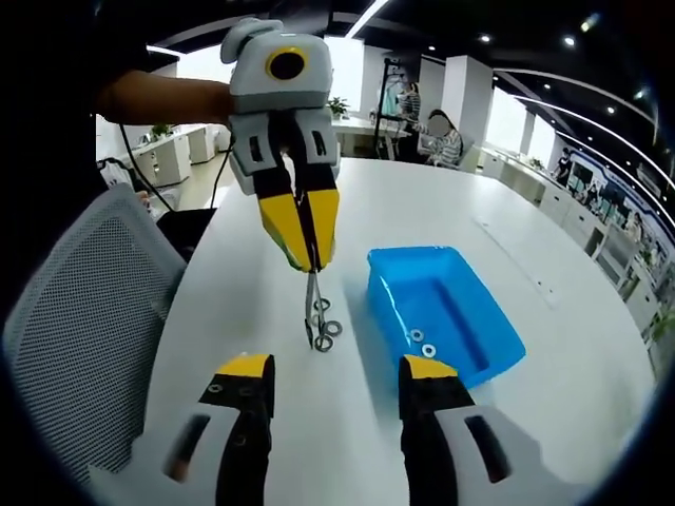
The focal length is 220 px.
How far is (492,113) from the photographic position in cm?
302.3

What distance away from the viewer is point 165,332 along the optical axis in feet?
0.607

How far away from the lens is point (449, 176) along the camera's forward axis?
0.750m

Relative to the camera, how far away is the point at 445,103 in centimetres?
316.8

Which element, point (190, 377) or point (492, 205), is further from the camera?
point (492, 205)

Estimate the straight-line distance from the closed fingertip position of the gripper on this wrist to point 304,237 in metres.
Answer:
0.077

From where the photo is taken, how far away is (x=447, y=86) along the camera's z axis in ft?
9.647

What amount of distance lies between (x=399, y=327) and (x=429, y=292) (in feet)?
0.371

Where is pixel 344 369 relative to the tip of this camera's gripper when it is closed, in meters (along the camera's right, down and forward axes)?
(0.001, 0.041, 0.062)

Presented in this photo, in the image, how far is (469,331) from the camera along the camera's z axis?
21.6 centimetres

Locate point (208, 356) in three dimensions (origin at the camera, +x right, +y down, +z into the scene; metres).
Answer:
(-0.129, 0.098, 0.177)

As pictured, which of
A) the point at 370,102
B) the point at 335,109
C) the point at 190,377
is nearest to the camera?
the point at 190,377

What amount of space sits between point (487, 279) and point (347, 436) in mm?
302

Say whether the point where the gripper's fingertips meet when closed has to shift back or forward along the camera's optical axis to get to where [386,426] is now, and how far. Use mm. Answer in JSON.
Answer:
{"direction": "forward", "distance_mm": 19}

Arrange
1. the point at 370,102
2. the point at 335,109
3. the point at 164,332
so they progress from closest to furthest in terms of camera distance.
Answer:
the point at 164,332, the point at 335,109, the point at 370,102

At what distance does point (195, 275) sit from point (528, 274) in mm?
565

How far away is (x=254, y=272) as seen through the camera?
27.6 centimetres

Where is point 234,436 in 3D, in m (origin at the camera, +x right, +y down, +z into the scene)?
(-0.031, 0.053, 0.044)

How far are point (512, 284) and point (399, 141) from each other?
2.318 metres

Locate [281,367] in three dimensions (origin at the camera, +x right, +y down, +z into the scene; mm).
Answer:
(-53, 101, 183)

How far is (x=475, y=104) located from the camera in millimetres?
2772

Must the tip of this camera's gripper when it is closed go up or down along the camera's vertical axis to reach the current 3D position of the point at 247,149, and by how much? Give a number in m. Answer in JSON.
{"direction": "up", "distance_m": 0.135}

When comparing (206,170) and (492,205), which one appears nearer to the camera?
(492,205)

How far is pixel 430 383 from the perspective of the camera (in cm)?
7.6

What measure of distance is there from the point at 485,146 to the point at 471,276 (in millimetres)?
4992

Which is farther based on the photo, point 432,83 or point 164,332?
point 432,83

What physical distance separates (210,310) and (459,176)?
94.1cm
